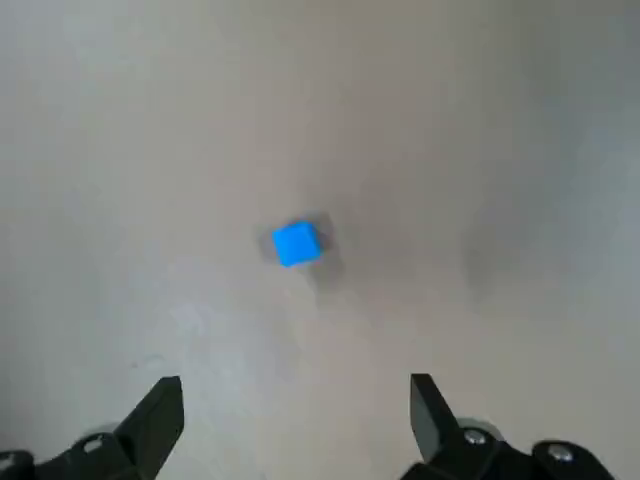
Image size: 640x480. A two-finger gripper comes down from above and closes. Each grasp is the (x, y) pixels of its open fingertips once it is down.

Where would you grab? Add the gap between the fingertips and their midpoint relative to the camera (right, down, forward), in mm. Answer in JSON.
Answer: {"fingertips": [[263, 253], [337, 233]], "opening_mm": 44, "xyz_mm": [-12, 1, 218]}

